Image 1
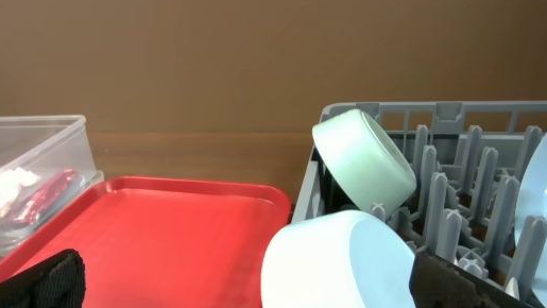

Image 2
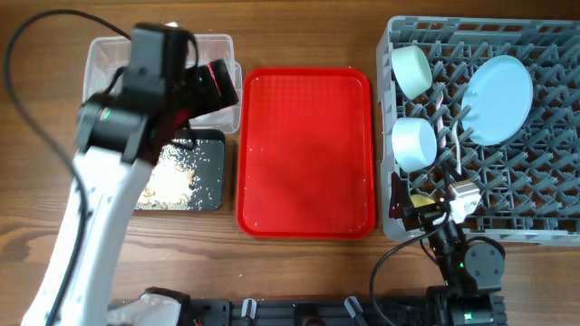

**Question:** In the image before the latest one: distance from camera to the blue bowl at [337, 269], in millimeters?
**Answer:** 181 millimeters

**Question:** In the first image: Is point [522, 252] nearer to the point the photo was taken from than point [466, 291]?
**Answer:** no

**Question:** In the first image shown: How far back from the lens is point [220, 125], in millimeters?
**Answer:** 671 millimeters

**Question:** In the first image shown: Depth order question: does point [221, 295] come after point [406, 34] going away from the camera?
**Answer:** no

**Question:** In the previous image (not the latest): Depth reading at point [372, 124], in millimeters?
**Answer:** 349 millimeters

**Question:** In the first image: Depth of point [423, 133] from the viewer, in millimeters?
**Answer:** 397 millimeters

